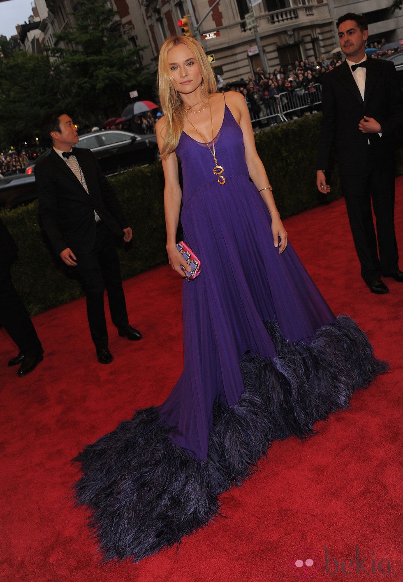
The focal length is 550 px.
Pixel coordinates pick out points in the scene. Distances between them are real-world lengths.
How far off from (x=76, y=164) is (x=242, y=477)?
3.24 m

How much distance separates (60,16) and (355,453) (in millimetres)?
69786

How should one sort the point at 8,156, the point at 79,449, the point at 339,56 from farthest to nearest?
the point at 8,156, the point at 339,56, the point at 79,449

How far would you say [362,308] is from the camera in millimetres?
4578

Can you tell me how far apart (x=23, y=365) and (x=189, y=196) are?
3.14 metres

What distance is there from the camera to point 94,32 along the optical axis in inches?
1492

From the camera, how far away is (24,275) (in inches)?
284

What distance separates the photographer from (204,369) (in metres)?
3.07

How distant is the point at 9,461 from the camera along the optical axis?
12.6 ft

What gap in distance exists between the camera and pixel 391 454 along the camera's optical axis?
8.90ft

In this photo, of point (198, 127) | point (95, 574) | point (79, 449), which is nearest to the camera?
point (95, 574)

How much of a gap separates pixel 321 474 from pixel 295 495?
185 millimetres

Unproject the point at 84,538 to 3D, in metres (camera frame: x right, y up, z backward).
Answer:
(-0.60, -1.28, -2.84)

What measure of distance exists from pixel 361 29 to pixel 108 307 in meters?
3.96

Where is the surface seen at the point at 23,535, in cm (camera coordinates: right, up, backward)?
(-97, -133, -300)

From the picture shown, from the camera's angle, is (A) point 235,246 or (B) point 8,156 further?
(B) point 8,156

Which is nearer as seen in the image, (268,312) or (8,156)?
(268,312)

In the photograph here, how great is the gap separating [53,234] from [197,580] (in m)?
3.23

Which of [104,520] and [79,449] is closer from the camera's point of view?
[104,520]

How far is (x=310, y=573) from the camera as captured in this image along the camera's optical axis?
2166 mm

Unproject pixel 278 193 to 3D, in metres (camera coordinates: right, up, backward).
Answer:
(1.23, 1.56, -8.82)

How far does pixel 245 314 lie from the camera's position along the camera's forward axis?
3.18m

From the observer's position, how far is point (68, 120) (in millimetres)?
4688
